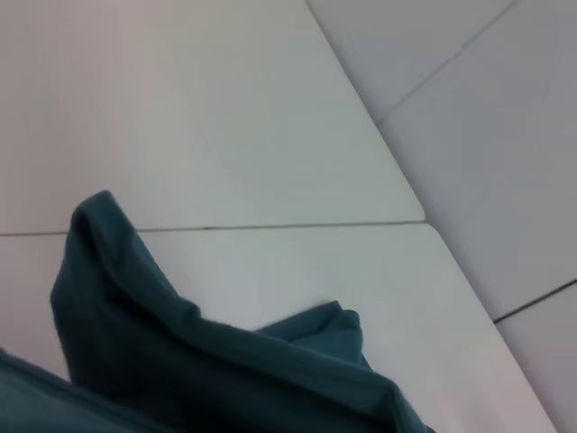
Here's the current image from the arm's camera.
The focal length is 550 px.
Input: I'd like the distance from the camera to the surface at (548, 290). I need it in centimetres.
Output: 79.2 cm
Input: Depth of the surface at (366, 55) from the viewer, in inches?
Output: 38.9 in
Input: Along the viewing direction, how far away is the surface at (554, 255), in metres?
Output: 0.785 m
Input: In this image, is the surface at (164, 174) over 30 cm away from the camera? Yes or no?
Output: Yes
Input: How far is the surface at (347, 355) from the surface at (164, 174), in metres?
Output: 0.253 m
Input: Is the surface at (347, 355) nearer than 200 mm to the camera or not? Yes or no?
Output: No
